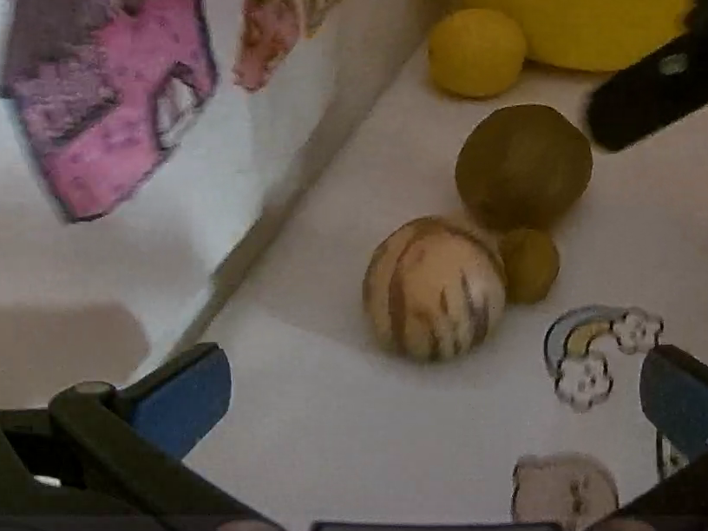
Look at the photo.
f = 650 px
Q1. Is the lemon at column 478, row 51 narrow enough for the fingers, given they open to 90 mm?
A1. Yes

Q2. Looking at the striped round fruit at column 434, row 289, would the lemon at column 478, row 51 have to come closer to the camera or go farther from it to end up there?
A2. Closer

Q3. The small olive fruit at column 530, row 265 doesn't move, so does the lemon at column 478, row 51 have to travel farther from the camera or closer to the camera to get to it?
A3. Closer

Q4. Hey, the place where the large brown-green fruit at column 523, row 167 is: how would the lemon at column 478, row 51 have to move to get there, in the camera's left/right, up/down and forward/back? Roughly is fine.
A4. 11 mm to the right, then 75 mm down, then 116 mm back

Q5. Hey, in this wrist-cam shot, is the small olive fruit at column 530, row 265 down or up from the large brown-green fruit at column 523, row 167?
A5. Down

